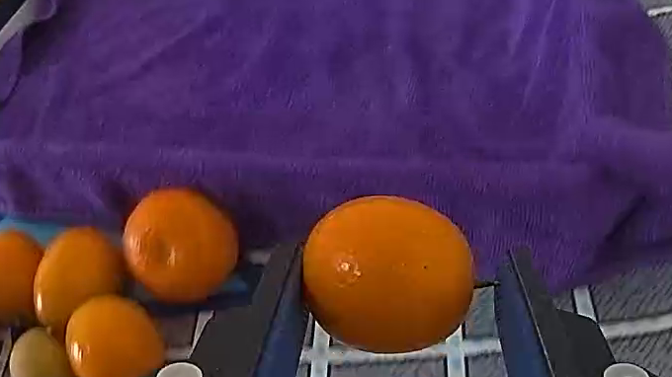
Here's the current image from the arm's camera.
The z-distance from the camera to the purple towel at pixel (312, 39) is 28.9 centimeters.
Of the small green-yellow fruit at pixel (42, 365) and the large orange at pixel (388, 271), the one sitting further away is the small green-yellow fruit.
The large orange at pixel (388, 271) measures 3.1 centimeters across.
